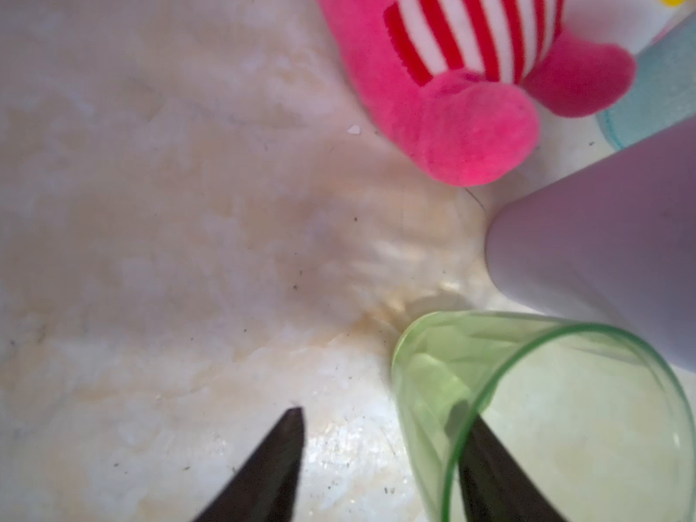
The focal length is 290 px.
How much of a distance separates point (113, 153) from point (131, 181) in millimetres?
13

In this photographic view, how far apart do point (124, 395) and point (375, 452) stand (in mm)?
121

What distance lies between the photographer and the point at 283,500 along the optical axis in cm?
8.4

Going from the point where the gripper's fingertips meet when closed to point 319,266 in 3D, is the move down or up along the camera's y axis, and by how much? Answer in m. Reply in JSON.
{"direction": "up", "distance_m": 0.047}

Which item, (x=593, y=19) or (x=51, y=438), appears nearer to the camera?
(x=593, y=19)

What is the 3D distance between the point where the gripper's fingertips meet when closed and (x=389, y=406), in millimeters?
68

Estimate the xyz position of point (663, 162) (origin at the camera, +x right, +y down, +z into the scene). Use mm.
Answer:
(85, -25, 70)

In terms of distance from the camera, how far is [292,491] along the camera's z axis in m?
0.09

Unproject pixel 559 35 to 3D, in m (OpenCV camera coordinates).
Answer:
(0.091, -0.091, 0.116)

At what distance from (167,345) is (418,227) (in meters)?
0.13

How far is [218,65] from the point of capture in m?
0.15

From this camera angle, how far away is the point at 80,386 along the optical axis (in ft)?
0.46

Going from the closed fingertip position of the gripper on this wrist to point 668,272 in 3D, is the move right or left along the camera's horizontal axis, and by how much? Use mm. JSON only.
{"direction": "right", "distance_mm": 70}

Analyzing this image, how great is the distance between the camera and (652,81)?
5.50 inches

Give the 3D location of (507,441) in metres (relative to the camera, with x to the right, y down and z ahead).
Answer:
(0.083, 0.088, 0.145)

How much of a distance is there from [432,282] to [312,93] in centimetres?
11.3

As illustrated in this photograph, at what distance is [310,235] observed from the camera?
5.98 inches

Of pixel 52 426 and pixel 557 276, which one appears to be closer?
pixel 557 276

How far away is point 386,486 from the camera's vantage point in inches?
6.18

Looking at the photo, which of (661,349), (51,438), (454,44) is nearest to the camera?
(661,349)

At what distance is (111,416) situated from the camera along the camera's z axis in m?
0.14

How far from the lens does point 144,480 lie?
143 millimetres

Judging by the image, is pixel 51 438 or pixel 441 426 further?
pixel 51 438

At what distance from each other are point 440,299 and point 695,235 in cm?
10.9

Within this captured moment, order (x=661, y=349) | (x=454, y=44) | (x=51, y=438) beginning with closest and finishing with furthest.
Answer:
(x=661, y=349) < (x=454, y=44) < (x=51, y=438)

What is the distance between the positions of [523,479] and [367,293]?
4.04 inches

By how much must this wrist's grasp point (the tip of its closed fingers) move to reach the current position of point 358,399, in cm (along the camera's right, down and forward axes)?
(-0.4, 1.9, 6.0)
